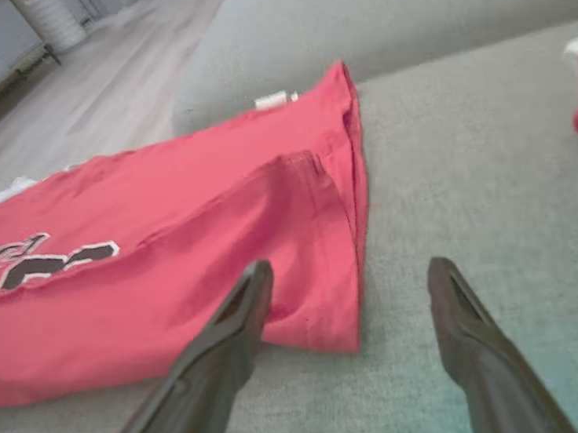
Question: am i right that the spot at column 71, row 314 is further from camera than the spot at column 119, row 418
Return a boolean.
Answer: True

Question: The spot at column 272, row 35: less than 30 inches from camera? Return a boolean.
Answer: True

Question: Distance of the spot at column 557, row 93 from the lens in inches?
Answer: 7.5 inches

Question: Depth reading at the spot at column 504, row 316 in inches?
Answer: 4.6 inches

